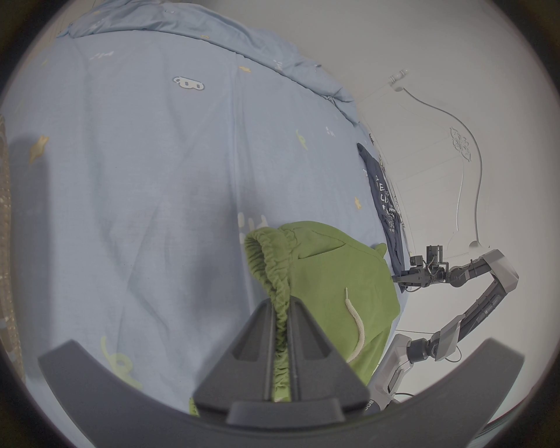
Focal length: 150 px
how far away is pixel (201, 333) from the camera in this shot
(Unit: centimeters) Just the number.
10.7
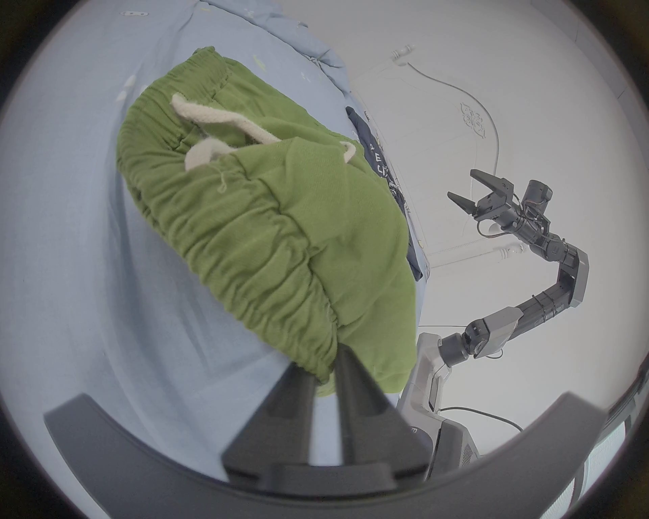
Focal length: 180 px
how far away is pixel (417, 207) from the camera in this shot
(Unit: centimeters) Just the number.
84.5
